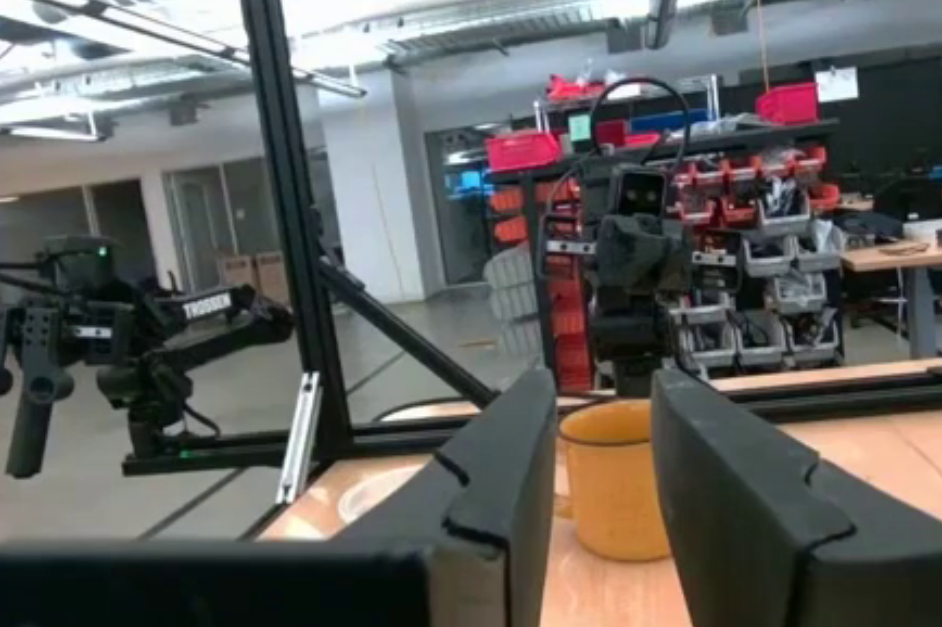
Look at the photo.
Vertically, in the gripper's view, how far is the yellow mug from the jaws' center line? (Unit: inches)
down 11.5 inches
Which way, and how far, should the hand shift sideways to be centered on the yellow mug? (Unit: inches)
right 2.0 inches
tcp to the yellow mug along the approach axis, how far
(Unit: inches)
approx. 12.5 inches
